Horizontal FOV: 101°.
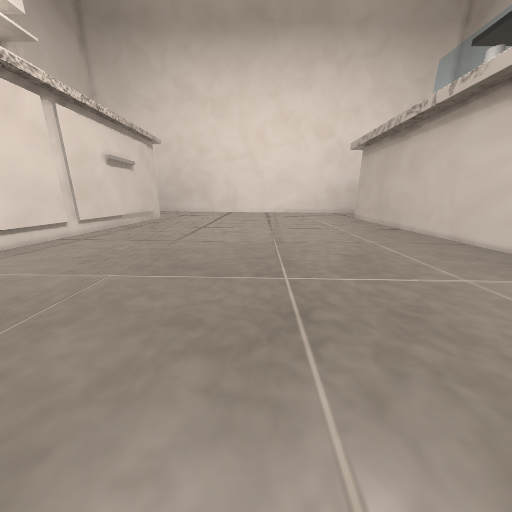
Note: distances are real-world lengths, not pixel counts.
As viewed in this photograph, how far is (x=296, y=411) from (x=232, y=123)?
12.991ft

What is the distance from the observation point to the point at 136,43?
10.410 ft

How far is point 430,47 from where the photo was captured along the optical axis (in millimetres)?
3105

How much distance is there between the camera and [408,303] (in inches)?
21.64

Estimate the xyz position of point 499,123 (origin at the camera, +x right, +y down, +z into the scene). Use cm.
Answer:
(127.0, -69.1, 110.2)

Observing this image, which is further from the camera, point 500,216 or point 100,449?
point 500,216

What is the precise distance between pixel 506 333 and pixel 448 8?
4.97 meters

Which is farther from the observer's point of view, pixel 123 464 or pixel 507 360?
pixel 507 360

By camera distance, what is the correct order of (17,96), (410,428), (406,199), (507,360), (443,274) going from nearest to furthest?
(410,428)
(507,360)
(443,274)
(17,96)
(406,199)

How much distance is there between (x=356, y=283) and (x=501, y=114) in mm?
1322

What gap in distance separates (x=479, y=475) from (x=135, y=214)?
2.48 metres

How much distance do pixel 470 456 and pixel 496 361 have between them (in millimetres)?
223

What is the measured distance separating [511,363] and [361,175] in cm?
269.5

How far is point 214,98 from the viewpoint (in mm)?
3341

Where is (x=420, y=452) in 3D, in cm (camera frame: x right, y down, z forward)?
(17.7, 21.2, 22.8)

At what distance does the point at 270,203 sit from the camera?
3753 millimetres

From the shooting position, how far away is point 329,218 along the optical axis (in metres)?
2.77

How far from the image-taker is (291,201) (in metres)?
3.73

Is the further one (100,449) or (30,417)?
(30,417)

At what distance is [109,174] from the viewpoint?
1730 millimetres

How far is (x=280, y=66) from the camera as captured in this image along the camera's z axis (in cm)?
320.9

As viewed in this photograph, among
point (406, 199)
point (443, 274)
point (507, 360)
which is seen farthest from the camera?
point (406, 199)

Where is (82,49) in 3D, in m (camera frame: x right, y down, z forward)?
(-2.607, -3.103, 3.177)
